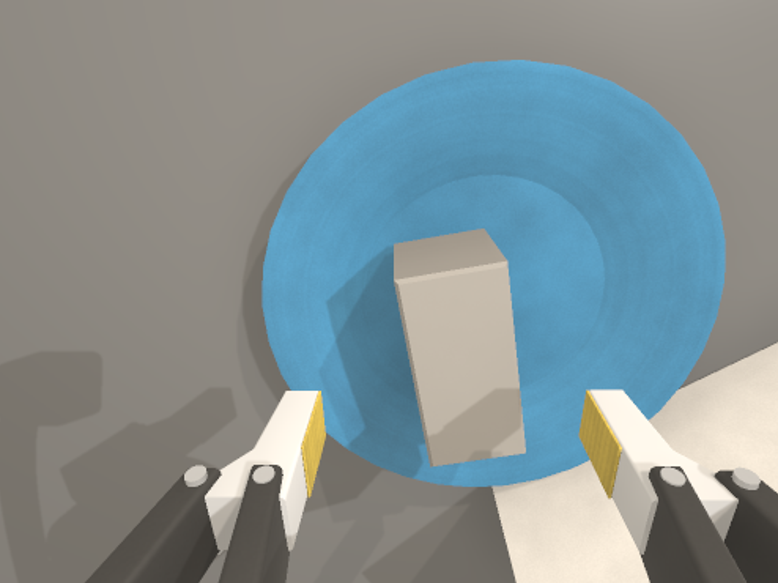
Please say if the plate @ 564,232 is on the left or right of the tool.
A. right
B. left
A. right
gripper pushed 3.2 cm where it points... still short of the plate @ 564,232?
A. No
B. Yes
B. Yes
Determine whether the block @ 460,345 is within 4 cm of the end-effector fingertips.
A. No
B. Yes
B. Yes
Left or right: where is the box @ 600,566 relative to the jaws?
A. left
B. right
B. right
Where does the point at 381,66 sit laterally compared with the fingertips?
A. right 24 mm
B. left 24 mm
B. left 24 mm
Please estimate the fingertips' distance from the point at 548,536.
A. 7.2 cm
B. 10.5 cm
B. 10.5 cm
